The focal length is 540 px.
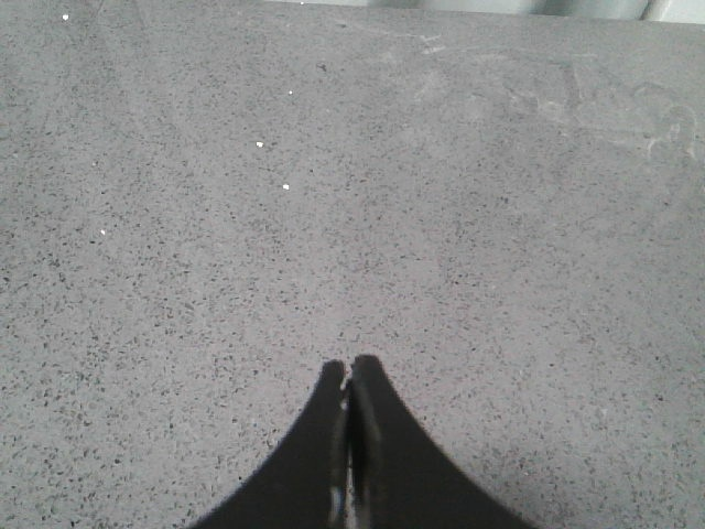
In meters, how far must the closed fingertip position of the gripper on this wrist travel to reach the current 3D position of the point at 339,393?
0.022

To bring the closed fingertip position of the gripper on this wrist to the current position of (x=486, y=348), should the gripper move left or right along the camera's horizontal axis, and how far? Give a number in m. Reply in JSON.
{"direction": "right", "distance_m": 0.077}

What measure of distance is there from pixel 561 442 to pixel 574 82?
13.69 inches

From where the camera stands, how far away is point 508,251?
0.363 meters

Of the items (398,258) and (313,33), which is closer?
(398,258)

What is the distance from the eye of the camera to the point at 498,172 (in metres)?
0.413

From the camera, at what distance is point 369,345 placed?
30.9cm

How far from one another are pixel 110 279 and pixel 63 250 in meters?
0.038

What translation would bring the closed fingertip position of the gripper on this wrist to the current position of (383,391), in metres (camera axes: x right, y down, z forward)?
(0.003, -0.007, -0.020)

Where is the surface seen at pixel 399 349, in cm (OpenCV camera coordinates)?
(2.9, 5.6, 30.9)

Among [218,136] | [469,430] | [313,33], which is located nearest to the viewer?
[469,430]

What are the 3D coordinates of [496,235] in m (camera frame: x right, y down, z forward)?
(0.101, -0.011, 0.372)

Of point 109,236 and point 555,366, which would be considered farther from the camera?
point 109,236

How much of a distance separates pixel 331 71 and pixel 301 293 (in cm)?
24.0

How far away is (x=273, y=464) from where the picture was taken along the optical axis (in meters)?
0.075

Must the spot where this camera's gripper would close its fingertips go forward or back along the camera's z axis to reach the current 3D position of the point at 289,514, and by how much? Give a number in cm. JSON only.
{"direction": "back", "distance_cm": 5.3}

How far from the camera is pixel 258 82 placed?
460mm

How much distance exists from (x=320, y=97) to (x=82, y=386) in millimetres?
286

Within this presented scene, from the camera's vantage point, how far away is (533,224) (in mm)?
381

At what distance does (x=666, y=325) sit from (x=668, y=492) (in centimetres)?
10.5

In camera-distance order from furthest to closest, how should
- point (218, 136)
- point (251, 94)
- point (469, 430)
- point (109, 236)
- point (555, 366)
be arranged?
1. point (251, 94)
2. point (218, 136)
3. point (109, 236)
4. point (555, 366)
5. point (469, 430)

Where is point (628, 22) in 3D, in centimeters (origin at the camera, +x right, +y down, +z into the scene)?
(29.8, -24.4, 58.3)

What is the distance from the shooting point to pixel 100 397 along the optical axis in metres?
0.277

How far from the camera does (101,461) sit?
25.8 cm

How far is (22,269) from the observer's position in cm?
32.1

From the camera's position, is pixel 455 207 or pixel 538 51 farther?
pixel 538 51

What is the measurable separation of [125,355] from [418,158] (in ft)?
0.812
